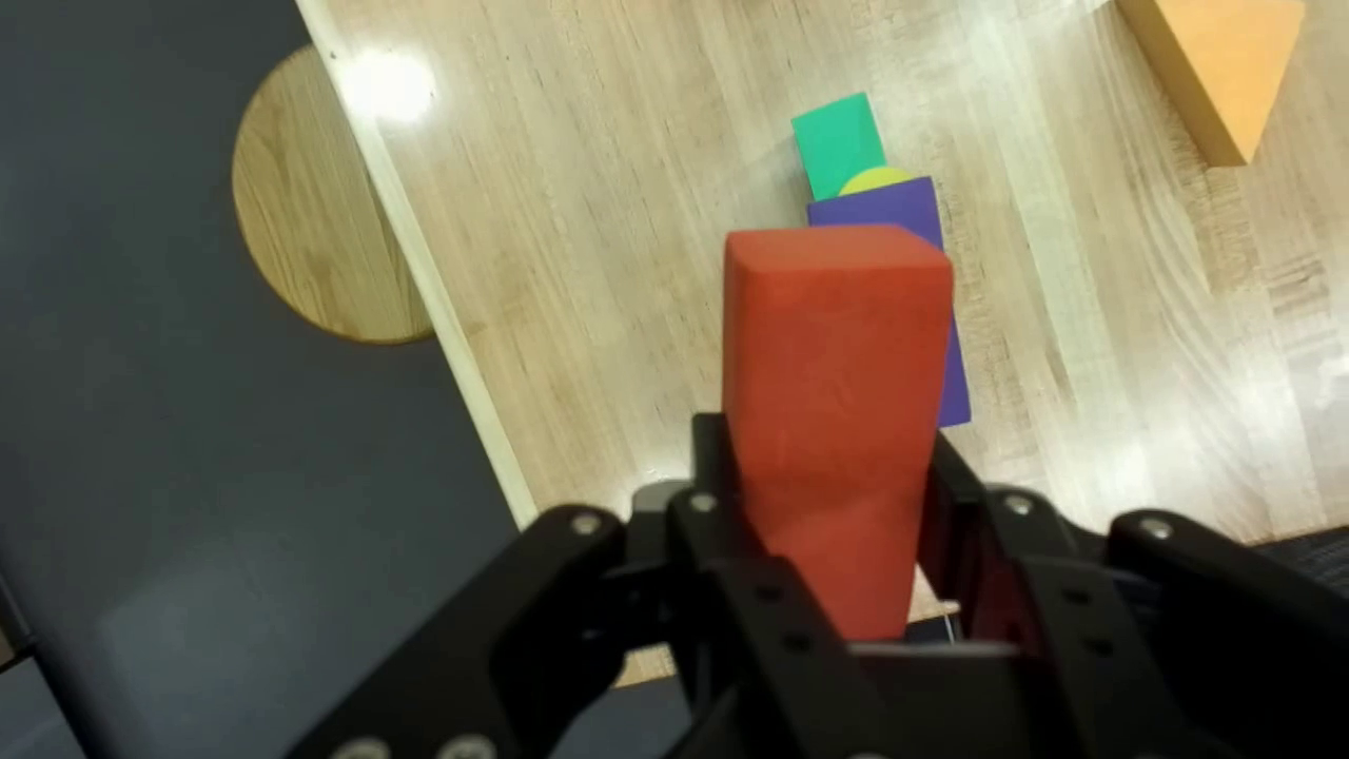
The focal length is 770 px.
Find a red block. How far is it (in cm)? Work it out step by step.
Pixel: (837, 389)
Opposite edges: (728, 431), (936, 434)
Apparent size = √((936 − 728)² + (434 − 431)²) = 208 px
Actual size ≈ 3.7 cm
Depth = focal length × actual size / apparent size = 770 × 3.7 / 208 = 13.7 cm
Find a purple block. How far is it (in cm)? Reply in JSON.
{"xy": [880, 207], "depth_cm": 23.0}
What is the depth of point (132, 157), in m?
1.713
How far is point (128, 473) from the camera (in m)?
1.908
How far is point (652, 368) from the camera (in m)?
0.495
